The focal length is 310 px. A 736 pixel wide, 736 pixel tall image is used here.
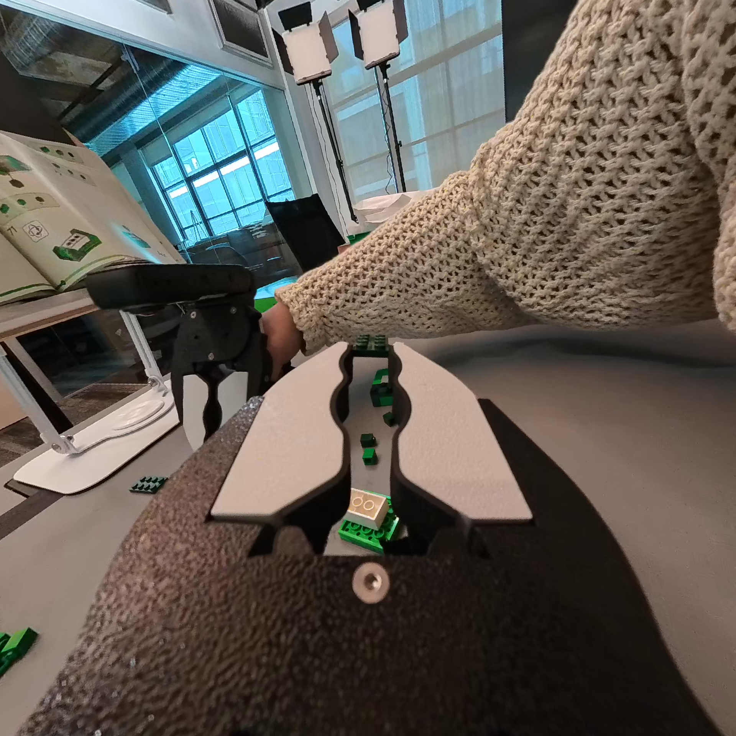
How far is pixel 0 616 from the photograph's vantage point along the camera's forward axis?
0.641 ft

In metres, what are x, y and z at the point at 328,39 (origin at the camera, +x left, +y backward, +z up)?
(0.211, -1.660, 1.765)

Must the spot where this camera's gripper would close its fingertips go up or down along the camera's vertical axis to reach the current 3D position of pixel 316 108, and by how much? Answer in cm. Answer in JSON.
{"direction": "up", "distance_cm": 327.7}

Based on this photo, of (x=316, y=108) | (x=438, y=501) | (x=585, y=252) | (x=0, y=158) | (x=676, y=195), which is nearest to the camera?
(x=438, y=501)

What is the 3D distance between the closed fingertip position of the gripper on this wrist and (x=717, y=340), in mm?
326

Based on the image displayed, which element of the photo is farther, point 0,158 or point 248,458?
point 0,158

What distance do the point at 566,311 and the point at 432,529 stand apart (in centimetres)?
26.2

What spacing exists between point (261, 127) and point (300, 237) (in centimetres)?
411.9

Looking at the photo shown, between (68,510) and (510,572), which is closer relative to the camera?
(510,572)

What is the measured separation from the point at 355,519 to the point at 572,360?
24.7cm

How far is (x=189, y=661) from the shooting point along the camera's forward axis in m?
0.041

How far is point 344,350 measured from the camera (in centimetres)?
11.8

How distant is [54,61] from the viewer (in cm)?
334.5

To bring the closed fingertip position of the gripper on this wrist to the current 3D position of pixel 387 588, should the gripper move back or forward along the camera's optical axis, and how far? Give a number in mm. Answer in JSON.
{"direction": "back", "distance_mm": 94}

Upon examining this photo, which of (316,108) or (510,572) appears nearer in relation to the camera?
(510,572)

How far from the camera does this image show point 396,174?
1.976m

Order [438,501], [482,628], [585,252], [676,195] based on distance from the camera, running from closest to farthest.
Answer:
[482,628] < [438,501] < [676,195] < [585,252]

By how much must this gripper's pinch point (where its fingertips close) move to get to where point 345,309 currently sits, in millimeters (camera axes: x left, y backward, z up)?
(22, -156, 48)

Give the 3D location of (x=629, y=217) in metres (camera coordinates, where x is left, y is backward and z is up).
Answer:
(-0.155, -0.183, 0.089)

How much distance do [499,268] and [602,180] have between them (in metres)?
0.093

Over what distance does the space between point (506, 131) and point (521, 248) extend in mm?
82

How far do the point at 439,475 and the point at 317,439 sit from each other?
3.2cm

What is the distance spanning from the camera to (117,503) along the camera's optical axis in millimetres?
268

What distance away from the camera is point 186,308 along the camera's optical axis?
265 mm

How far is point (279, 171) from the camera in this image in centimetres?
457.1

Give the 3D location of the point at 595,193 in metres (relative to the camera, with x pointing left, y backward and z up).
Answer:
(-0.137, -0.186, 0.105)

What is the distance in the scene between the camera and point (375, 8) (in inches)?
65.98
